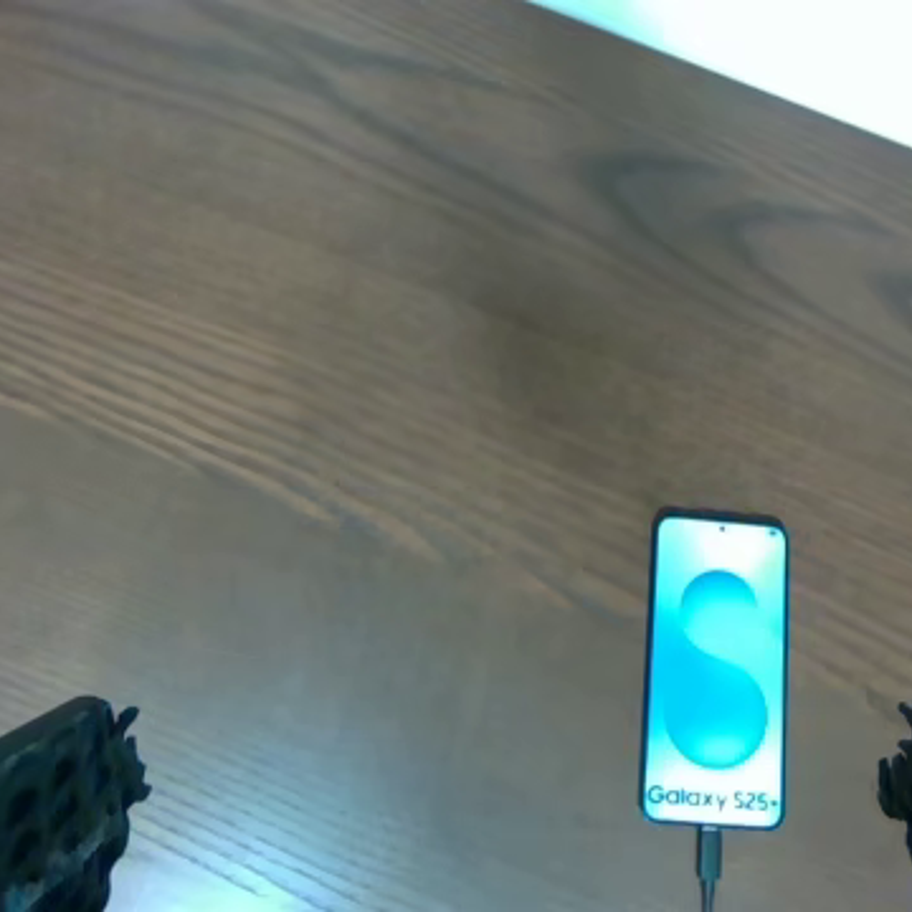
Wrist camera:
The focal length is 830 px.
In this image, the phone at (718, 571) sits on the gripper's right.
The distance between the lens and the phone is 0.444 m.
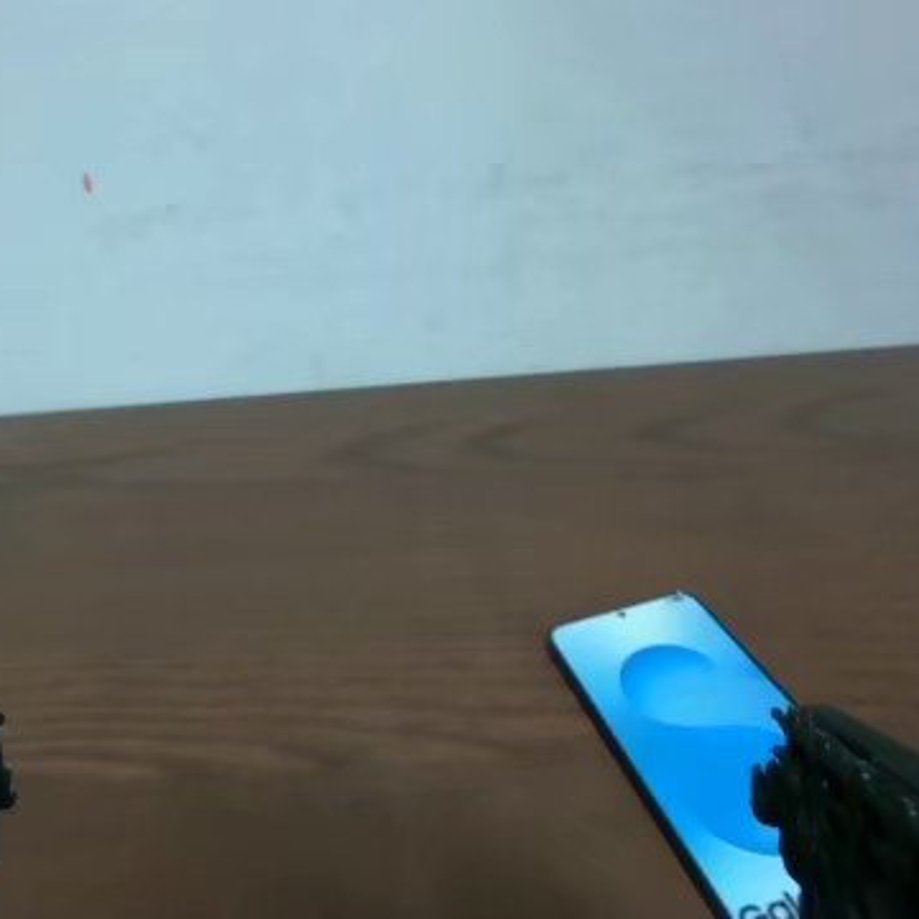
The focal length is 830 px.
In this image, the phone sits on the gripper's right.
The distance between the lens and the phone is 0.336 m.
